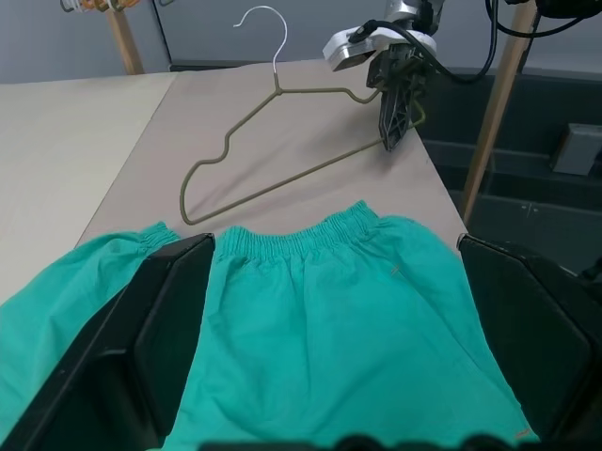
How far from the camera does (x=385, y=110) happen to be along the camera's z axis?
39.3cm

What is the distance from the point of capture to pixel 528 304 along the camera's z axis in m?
0.074

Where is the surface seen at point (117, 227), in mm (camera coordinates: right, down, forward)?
(-188, -1, 379)

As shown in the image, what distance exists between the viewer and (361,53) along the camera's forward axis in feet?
1.229

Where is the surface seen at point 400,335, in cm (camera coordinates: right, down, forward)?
(7.1, 7.6, 25.9)

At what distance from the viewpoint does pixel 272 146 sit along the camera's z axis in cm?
47.1

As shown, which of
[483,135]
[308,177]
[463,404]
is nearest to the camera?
[463,404]

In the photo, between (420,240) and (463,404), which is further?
(420,240)

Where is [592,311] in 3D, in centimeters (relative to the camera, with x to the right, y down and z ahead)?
(5.1, 1.5, 6.4)

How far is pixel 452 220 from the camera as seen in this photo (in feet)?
1.156

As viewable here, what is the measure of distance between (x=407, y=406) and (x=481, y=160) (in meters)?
0.742

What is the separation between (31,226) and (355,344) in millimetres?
362

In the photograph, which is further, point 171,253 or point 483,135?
point 483,135

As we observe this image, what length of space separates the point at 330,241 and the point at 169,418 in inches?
9.91

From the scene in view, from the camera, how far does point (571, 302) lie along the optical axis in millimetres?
66

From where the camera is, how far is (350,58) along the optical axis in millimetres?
381

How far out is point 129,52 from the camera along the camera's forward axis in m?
0.721

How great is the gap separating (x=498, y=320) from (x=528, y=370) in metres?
0.014

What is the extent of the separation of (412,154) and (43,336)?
398 millimetres

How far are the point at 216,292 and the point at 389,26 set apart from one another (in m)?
0.300

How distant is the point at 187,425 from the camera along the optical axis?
0.221 metres

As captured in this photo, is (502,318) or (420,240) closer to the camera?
(502,318)

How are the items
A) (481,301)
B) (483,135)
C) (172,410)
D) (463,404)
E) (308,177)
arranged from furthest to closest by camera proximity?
(483,135)
(308,177)
(463,404)
(481,301)
(172,410)
